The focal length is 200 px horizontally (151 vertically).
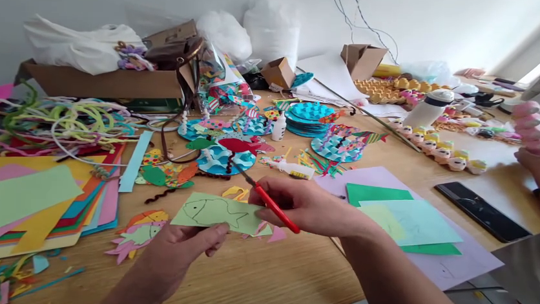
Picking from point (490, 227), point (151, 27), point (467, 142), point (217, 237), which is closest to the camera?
point (217, 237)

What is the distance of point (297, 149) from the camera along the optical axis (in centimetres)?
55.4

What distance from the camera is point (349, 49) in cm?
97.9

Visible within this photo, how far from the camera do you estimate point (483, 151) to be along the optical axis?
2.218ft

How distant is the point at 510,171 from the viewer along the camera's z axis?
0.592 meters

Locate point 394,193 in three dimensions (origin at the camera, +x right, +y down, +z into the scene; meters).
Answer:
(0.277, 0.122, 0.442)

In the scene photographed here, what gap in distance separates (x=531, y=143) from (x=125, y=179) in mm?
1052

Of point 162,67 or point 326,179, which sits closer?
point 326,179

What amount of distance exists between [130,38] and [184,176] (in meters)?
0.496

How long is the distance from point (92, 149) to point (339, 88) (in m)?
0.935

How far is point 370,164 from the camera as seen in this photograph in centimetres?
53.0

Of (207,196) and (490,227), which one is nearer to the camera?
(207,196)

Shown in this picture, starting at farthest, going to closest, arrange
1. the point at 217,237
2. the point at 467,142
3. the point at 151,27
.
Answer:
1. the point at 151,27
2. the point at 467,142
3. the point at 217,237

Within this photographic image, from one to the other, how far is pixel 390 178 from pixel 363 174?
0.210 feet

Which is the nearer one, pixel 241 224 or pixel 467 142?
pixel 241 224

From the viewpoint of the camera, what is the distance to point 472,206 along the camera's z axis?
44.1 centimetres

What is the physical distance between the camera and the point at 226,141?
404mm

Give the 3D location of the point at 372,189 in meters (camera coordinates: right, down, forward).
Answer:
(0.230, 0.110, 0.448)

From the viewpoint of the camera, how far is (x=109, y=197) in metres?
0.380

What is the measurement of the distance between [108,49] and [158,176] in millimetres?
387

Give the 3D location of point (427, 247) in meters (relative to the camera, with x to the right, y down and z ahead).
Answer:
(0.271, 0.217, 0.343)

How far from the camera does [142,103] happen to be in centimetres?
59.4

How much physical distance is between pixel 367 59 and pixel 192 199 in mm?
1221
